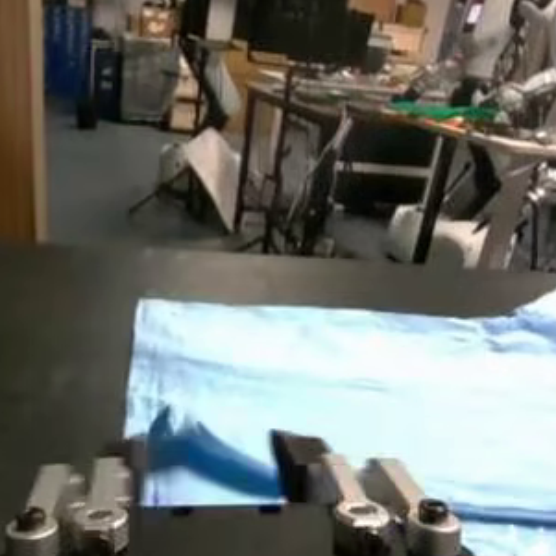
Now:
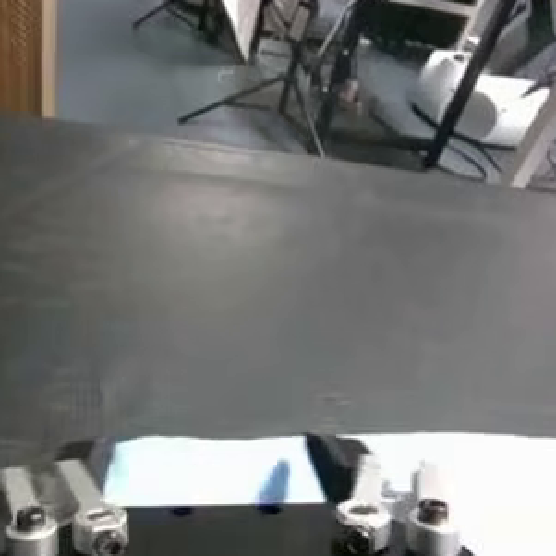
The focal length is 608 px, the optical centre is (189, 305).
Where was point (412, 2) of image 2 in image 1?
[376, 171]
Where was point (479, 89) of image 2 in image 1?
[440, 233]
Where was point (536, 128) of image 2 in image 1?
[485, 256]
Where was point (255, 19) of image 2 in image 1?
[236, 197]
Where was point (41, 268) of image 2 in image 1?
[16, 323]
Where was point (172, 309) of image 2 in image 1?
[109, 341]
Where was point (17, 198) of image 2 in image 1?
[2, 287]
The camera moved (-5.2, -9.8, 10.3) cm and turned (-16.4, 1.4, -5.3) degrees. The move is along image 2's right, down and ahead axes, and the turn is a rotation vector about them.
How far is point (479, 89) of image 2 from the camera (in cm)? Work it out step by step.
In image 1: (440, 233)
Lens distortion: small
Without the rotation = (440, 233) rotated by (16.4, -1.4, 5.3) degrees = (455, 72)
Shift in x = 455 - 479 = -24 px
Pixels from centre = 455 - 189 = 266 px
Depth = (focal length * move right - pixels from centre * move ahead) / shift = (608 * (-5.2) - 266 * 10.3) / (-24) = (-3161.6 - 2739.8) / (-24) = -5901.4 / (-24) = 245.9 cm
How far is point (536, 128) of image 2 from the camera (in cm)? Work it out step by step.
In image 1: (485, 256)
Lens distortion: small
Without the rotation = (485, 256) rotated by (16.4, -1.4, 5.3) degrees = (496, 103)
Shift in x = 496 - 536 = -40 px
Pixels from centre = 496 - 189 = 307 px
Depth = (focal length * move right - pixels from centre * move ahead) / shift = (608 * (-5.2) - 307 * 10.3) / (-40) = (-3161.6 - 3162.1) / (-40) = -6323.7 / (-40) = 158.1 cm
